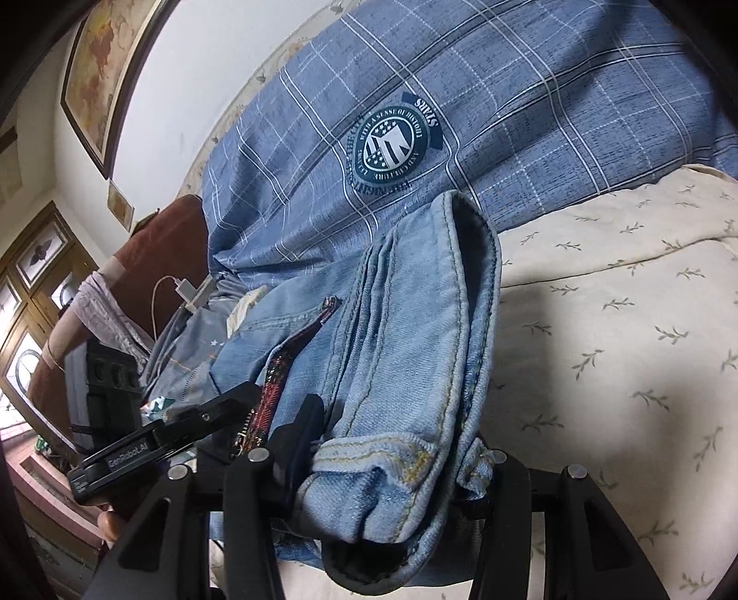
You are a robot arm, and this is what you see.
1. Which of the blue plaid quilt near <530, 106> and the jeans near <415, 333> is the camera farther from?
The blue plaid quilt
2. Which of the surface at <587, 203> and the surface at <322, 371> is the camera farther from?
The surface at <587, 203>
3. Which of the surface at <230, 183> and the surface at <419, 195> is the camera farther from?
The surface at <230, 183>
